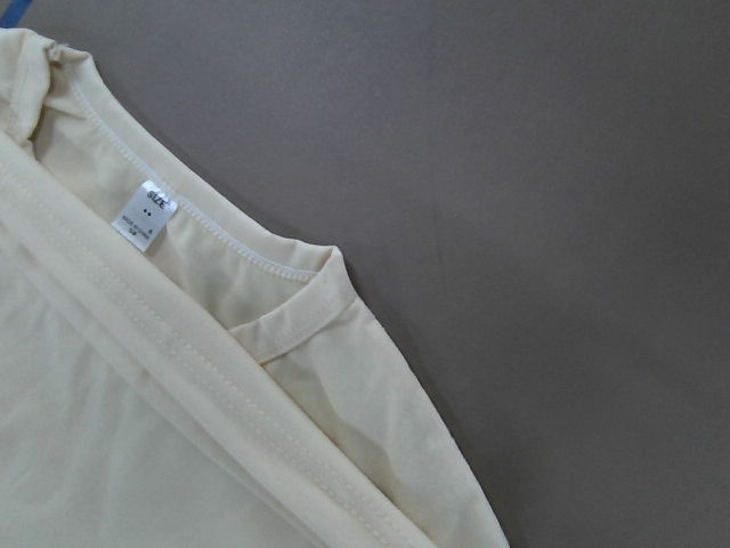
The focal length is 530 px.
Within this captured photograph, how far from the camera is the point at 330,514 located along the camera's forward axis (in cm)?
19.0

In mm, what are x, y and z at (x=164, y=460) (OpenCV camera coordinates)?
(-84, 78, 219)

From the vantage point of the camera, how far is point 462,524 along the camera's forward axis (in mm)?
192

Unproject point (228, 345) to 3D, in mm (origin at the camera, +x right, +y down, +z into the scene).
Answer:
(-55, 29, 212)

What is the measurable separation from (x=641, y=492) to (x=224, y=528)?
0.16 m

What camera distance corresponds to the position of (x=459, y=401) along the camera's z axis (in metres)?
0.20

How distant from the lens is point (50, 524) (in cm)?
23.3

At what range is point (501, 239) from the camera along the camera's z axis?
0.20 m

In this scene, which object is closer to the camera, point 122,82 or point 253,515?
point 253,515

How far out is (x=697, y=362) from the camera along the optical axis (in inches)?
7.29

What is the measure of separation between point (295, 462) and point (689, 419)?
14.2 cm

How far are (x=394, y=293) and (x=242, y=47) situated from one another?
126 millimetres

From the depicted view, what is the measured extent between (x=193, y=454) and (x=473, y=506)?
0.371 feet

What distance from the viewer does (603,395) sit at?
19.1 cm

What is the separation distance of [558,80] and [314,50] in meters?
0.10

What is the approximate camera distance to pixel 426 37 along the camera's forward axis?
8.33 inches

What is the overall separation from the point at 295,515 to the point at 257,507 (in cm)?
2.3

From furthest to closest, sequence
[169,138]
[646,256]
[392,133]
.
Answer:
1. [169,138]
2. [392,133]
3. [646,256]

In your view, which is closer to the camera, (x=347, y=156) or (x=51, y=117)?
(x=347, y=156)

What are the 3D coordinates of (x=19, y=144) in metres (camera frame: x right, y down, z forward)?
(-0.161, -0.059, 0.243)

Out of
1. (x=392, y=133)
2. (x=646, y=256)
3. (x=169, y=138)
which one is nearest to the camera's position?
(x=646, y=256)

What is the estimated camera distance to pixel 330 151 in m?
0.22

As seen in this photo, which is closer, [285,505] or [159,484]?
[285,505]
